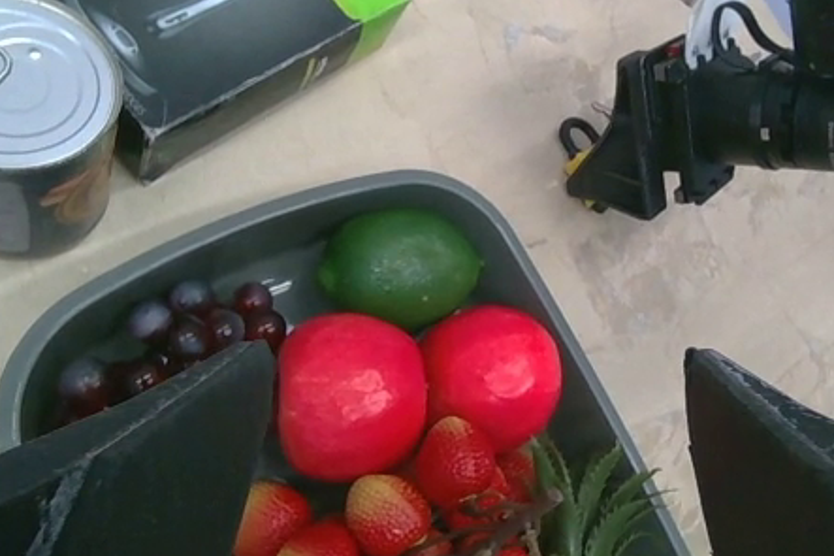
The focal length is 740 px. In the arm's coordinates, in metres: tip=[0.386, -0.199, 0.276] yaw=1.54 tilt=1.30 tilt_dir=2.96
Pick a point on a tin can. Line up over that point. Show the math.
Tin can: at (10, 83)
Spot straight below the gripper: (245, 480)
Error right in the picture ≈ -0.119 m
Error up in the picture ≈ 0.121 m
Picture right, in the arm's axes = (cos(yaw), sin(yaw)) = (cos(1.54), sin(1.54)) = (0.031, 1.000)
Picture up, in the arm's axes = (-sin(yaw), cos(yaw)) = (-1.000, 0.031)
Move = error right × picture right + error up × picture up = -0.119 × (0.031, 1.000) + 0.121 × (-1.000, 0.031) = (-0.125, -0.115) m
Goal = tip + move = (0.386, -0.199) + (-0.125, -0.115) = (0.261, -0.314) m
Distance to move = √((-0.125)² + (-0.115)²) = 0.170 m
Already lined up (within 0.02 m)? 0.170 ≥ 0.02, so no
